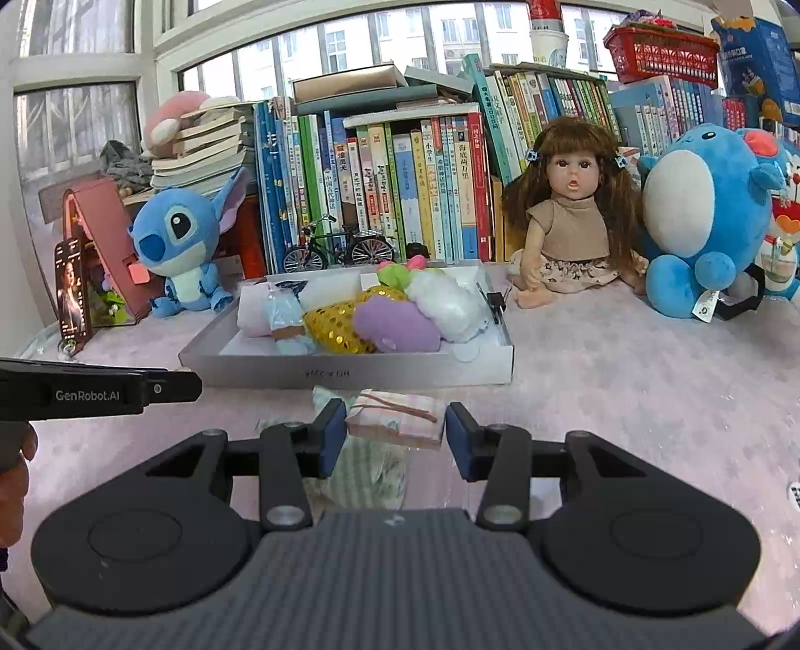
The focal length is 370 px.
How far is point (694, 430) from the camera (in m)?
0.20
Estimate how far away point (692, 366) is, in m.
0.26
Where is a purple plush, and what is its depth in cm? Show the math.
Pixel: (395, 326)
Opposite edges: (352, 324), (433, 324)
Apparent size = 433 - 352 = 81 px
Real size ≈ 6.9 cm
Distance from the camera = focal length · real size / apparent size = 370 · 6.9 / 81 = 31.5 cm
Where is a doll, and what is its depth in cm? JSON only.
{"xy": [576, 199], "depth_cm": 40.5}
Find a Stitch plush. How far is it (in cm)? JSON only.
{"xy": [176, 231], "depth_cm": 42.7}
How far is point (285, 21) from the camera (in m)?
0.58
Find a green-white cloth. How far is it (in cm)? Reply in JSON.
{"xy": [368, 477], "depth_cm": 18.6}
